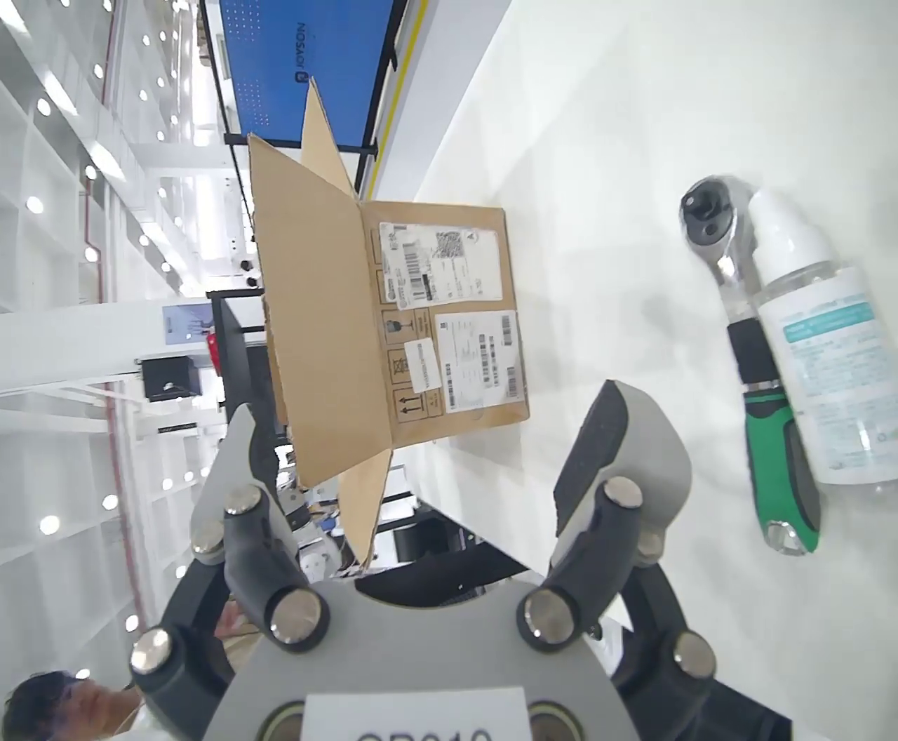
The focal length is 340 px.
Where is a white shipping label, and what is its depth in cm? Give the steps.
Position in the image: (478, 346)
Edges: (475, 312), (485, 406)
Size in the image = sqrt((485 - 475)^2 + (406 - 312)^2) = 95 px
Actual size ≈ 10.3 cm
Depth = focal length * actual size / size in the image = 340 * 10.3 / 95 = 36.9 cm
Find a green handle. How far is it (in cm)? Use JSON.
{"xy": [787, 495], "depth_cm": 15.9}
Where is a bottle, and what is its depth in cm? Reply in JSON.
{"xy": [805, 340], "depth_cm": 13.4}
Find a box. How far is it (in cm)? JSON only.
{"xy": [379, 369], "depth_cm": 32.8}
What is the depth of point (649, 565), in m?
0.08
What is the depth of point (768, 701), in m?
0.19
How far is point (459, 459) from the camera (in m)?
0.64
